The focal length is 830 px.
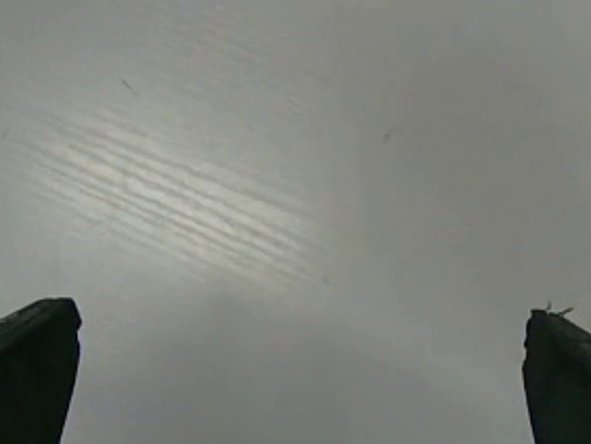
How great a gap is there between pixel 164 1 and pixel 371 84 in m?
0.099

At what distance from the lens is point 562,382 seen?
4.80 inches

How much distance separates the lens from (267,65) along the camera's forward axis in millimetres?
370

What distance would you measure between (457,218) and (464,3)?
101 millimetres

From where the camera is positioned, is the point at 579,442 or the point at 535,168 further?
the point at 535,168

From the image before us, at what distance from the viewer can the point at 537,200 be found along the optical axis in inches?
14.80

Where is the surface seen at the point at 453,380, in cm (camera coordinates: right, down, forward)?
(7.1, 7.1, 36.6)

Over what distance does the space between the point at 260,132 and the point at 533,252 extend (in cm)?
13.5

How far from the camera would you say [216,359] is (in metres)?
0.357

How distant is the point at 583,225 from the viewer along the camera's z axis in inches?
14.83

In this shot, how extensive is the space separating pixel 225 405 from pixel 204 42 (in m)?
0.159

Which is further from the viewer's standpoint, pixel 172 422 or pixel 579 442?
pixel 172 422

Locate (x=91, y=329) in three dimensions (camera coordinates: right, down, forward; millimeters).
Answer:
(-87, 46, 354)

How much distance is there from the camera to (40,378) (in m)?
0.133

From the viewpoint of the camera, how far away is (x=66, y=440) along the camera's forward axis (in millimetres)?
349

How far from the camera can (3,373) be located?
11.8 centimetres

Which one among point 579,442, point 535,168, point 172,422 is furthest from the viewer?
point 535,168

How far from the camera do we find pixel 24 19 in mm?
362

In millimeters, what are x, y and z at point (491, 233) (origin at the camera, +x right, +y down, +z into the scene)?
(90, 5, 373)

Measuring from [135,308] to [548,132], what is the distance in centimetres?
20.3

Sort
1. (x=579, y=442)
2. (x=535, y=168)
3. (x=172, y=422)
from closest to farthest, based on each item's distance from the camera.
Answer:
(x=579, y=442), (x=172, y=422), (x=535, y=168)

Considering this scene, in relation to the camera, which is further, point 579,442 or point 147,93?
point 147,93

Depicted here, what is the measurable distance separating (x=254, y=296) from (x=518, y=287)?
0.120 metres
